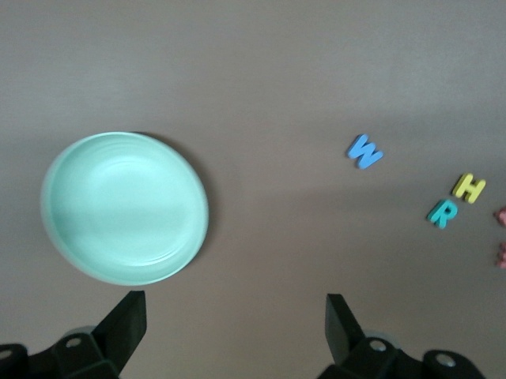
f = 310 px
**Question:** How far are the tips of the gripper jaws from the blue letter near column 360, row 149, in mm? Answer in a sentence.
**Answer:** The gap between the jaw tips and the blue letter near column 360, row 149 is about 289 mm.

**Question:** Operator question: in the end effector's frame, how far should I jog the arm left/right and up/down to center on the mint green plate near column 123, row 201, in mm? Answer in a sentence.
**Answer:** In the gripper's own frame, pointing the fingers straight at the mint green plate near column 123, row 201 calls for a shift of 163 mm left and 30 mm up.

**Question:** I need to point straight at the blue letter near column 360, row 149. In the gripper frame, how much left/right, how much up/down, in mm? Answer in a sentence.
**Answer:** The in-plane displacement from the gripper axis to the blue letter near column 360, row 149 amounts to 143 mm right and 97 mm up.

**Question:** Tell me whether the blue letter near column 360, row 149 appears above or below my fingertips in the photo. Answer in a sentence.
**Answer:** In the photo, the blue letter near column 360, row 149 is above the fingertips.

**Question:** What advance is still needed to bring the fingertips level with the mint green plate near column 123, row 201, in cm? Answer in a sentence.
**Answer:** The forward distance from the fingertips along the tool axis to the mint green plate near column 123, row 201 is 24.0 cm.

